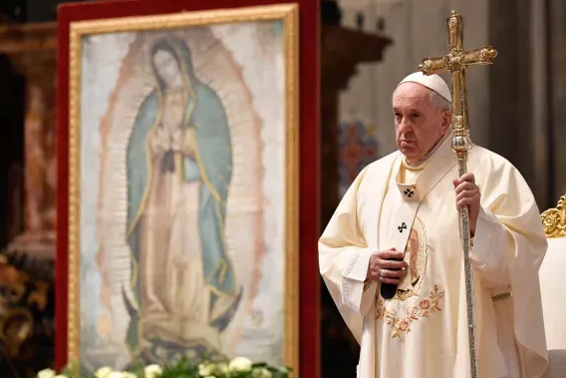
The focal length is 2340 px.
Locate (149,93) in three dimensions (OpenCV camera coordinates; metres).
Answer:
(-0.79, -0.57, 13.85)

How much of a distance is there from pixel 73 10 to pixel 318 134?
2.04m

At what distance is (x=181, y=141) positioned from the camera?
45.0ft

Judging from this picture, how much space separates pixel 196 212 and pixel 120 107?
2.79 ft

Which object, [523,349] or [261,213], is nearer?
[523,349]

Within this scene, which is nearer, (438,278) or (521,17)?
(438,278)

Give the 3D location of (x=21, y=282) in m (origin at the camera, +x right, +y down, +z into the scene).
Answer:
(-1.61, 0.58, 14.44)

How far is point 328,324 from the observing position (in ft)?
42.8

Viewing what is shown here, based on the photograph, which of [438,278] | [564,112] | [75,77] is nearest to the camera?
[438,278]

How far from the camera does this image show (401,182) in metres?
8.76

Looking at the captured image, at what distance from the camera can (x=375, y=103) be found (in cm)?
1291

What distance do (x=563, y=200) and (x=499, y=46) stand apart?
1382 mm

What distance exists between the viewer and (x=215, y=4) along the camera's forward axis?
1362 cm

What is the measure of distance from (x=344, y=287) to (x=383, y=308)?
0.17 m

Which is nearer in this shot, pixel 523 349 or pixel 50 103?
pixel 523 349

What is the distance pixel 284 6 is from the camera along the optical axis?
13.2 metres

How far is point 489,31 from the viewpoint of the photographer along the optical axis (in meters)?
12.3

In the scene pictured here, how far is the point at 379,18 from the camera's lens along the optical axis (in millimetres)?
12939

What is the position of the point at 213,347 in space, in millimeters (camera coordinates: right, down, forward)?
(-399, 913, 13475)

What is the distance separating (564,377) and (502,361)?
70 cm

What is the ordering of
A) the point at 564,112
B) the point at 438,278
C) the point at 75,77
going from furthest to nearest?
the point at 75,77
the point at 564,112
the point at 438,278

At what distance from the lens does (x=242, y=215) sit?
528 inches

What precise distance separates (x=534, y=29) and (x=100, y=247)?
3.21 metres
